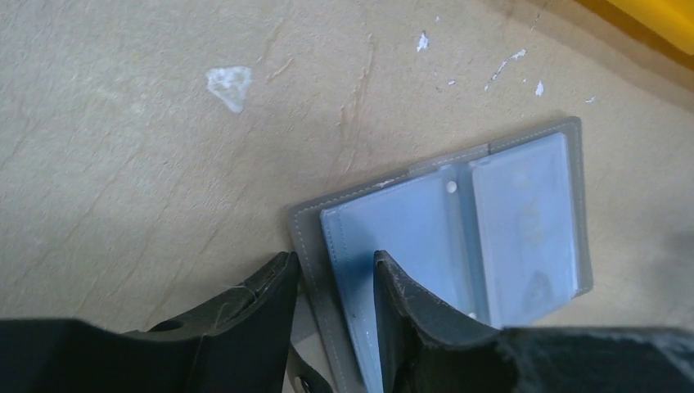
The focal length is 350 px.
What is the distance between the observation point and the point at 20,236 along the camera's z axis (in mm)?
120

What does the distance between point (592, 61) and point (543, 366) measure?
21.4 centimetres

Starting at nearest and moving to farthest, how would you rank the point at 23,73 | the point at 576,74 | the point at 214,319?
the point at 214,319
the point at 23,73
the point at 576,74

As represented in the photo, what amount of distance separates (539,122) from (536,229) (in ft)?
0.19

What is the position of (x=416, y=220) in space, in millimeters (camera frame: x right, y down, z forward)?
(30, 10, 165)

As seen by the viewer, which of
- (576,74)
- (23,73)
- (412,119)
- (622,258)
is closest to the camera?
(23,73)

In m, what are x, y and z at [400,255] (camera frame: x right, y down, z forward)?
(0.023, 0.026, 0.166)

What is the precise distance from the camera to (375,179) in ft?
0.52

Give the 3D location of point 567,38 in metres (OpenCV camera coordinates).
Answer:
(0.112, -0.084, 0.180)

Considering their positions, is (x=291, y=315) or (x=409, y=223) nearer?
(x=291, y=315)

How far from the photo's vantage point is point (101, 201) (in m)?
0.13

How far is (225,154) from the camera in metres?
0.14

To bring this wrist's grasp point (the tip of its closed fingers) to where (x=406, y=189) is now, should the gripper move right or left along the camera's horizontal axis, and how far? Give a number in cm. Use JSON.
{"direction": "right", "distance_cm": 3.2}

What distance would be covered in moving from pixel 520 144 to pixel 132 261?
0.605 feet

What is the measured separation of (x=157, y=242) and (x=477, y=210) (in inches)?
5.59

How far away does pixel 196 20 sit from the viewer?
0.414 ft

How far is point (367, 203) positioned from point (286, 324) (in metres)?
0.06

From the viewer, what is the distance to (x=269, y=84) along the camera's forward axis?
0.14 meters

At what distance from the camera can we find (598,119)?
0.20m

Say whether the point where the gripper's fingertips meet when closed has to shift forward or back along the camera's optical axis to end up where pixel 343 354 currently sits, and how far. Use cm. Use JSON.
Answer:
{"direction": "forward", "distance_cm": 2.0}

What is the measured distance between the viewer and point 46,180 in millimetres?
120

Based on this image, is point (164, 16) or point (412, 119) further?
point (412, 119)

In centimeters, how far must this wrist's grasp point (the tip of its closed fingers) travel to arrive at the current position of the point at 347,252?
1.1

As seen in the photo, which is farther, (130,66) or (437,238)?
(437,238)

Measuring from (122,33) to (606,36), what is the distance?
0.754 ft

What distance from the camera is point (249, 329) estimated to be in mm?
77

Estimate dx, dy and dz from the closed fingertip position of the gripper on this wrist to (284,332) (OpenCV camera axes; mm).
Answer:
(-15, 19, -32)
